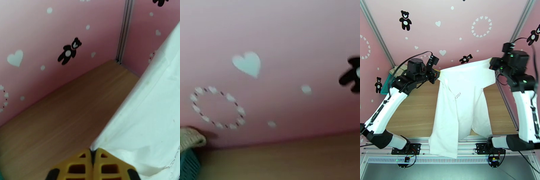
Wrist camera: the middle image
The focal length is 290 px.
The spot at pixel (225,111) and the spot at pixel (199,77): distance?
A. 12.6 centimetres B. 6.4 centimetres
A. 12.6 centimetres
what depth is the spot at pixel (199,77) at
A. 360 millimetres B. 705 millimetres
B. 705 millimetres
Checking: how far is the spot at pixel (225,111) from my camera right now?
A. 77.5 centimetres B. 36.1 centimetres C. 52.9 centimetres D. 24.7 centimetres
A. 77.5 centimetres
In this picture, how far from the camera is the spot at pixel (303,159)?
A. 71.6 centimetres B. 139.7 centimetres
A. 71.6 centimetres
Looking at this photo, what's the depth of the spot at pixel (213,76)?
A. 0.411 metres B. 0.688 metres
B. 0.688 metres
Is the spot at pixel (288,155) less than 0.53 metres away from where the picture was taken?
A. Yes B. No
B. No
